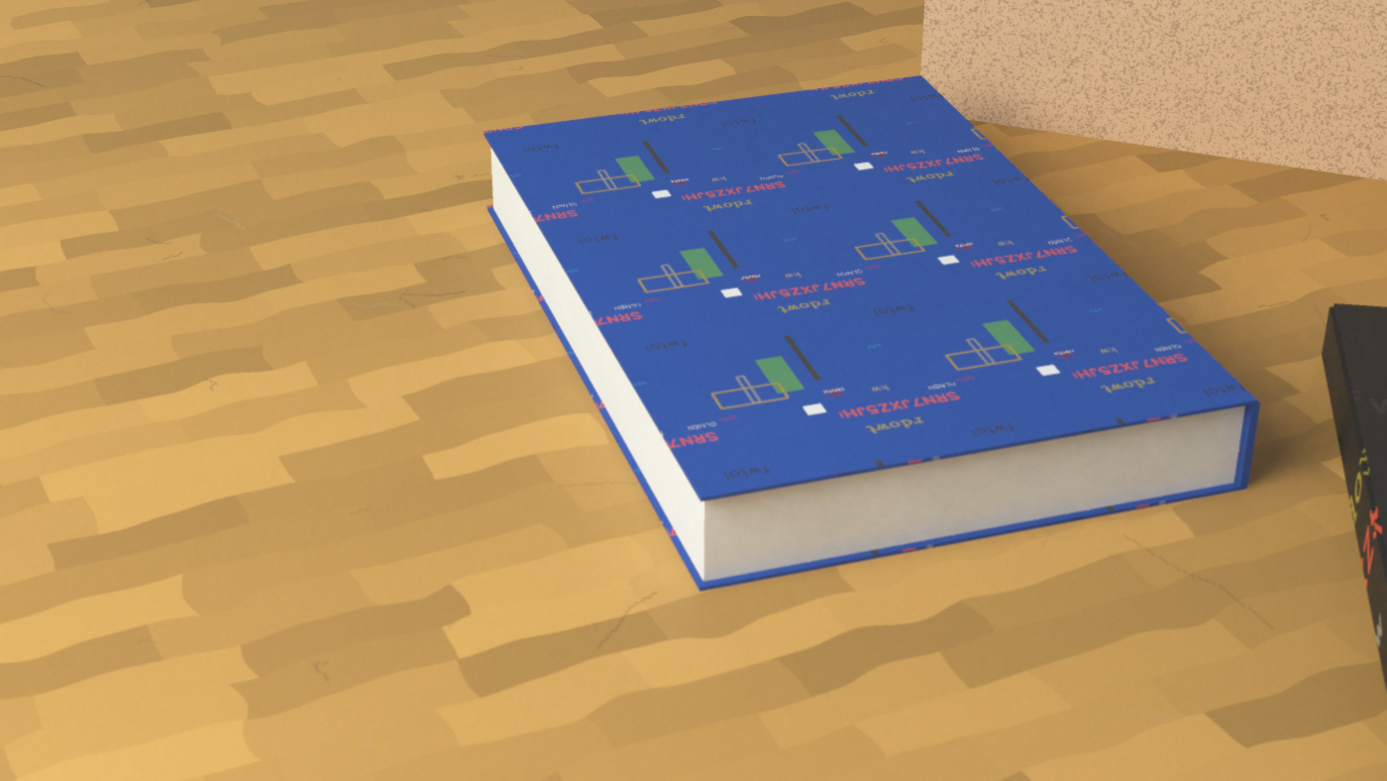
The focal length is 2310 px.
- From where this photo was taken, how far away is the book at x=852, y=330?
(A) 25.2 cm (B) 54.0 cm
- (B)
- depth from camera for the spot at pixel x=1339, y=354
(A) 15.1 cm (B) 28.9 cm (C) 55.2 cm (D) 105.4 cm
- (C)
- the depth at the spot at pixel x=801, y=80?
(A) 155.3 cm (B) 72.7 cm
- (B)
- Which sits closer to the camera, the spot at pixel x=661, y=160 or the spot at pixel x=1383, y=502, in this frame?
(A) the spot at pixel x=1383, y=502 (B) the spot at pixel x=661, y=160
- (A)
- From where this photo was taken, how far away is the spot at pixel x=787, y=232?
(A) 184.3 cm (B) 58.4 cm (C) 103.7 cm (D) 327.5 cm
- (B)
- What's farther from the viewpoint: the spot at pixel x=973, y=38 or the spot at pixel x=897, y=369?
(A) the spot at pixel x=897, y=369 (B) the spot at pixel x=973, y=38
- (B)
